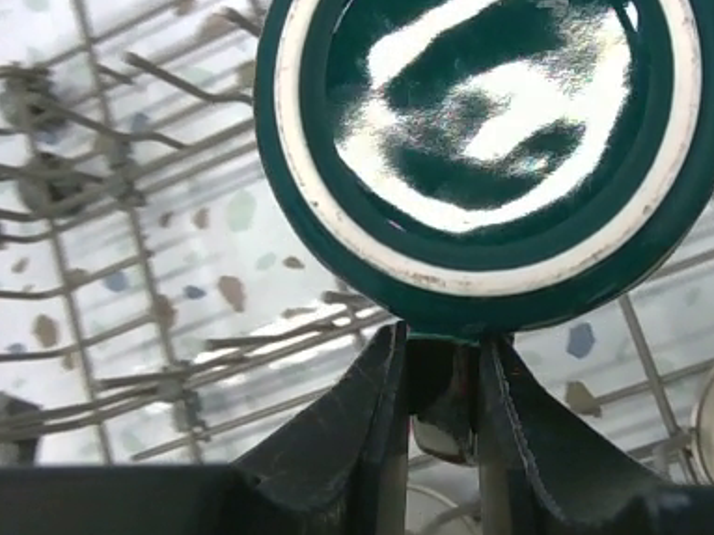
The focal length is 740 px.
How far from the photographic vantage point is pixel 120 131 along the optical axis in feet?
1.34

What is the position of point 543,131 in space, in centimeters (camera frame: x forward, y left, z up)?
(11.9, -3.1, 2.3)

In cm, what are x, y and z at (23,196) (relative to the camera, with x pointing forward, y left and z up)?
(38.5, 16.4, 3.5)

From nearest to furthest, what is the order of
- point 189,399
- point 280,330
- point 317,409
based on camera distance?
point 317,409 → point 189,399 → point 280,330

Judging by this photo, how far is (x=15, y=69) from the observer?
0.38 m

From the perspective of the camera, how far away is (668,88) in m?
0.11

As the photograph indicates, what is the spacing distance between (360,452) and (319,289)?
0.28m

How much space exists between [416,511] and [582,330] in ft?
0.36

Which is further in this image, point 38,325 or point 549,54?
point 38,325

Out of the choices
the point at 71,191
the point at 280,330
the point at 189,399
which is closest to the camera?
the point at 189,399

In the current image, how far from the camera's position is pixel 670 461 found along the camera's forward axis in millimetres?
297

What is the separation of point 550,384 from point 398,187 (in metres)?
0.22

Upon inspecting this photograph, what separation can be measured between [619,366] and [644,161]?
0.723 feet

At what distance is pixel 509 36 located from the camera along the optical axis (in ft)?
0.40

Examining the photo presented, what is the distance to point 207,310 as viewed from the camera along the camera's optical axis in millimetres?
382

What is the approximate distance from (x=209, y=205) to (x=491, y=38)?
28.1cm

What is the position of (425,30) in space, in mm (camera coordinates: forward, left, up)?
(125, -12, 41)

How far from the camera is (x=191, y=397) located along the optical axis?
1.118 feet

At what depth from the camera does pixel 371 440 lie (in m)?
0.09

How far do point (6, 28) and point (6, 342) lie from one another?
17.7cm

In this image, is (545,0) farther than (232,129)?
No

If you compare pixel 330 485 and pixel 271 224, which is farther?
pixel 271 224

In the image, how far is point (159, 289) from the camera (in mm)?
392
